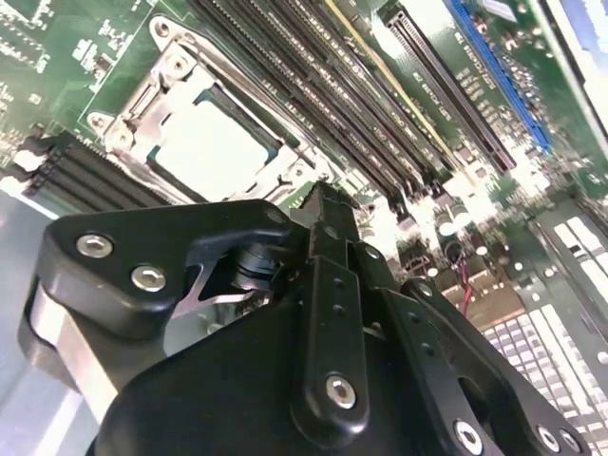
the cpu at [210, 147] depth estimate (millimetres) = 172
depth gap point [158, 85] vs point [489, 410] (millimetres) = 70
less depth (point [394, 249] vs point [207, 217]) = point [207, 217]
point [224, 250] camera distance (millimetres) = 96
